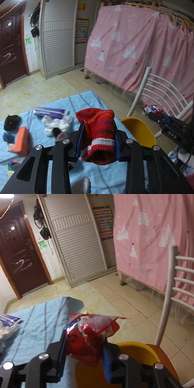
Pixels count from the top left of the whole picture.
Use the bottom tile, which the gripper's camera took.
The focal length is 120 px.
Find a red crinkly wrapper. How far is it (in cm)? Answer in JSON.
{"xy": [91, 337], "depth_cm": 9.4}
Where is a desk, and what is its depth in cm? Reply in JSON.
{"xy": [34, 327], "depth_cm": 26.9}
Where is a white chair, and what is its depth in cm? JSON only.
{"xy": [167, 294], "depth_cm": 33.7}
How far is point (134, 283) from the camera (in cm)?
151.7
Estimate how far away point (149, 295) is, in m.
1.242
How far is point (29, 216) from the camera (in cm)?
169.0
